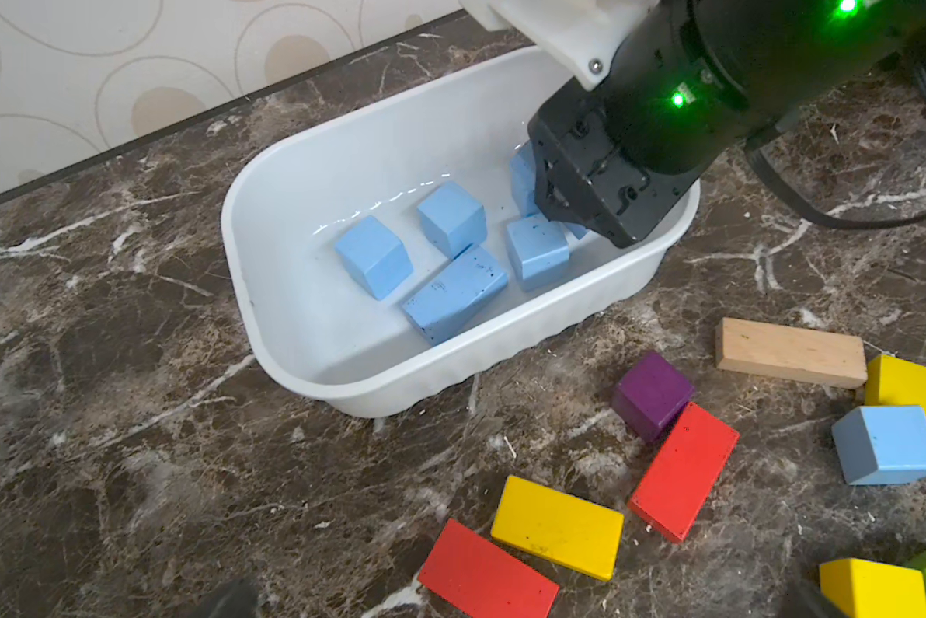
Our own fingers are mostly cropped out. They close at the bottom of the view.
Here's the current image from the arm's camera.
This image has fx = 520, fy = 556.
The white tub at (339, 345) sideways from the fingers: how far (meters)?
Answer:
Just about 0.107 meters to the left.
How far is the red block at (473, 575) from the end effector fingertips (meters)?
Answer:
0.161 meters in a straight line.
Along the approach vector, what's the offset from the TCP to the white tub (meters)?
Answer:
0.210 meters more.
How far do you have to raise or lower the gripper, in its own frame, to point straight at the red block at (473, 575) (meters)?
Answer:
Move 0.123 meters down.
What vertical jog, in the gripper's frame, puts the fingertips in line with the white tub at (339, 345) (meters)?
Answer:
Shift 0.070 meters down.
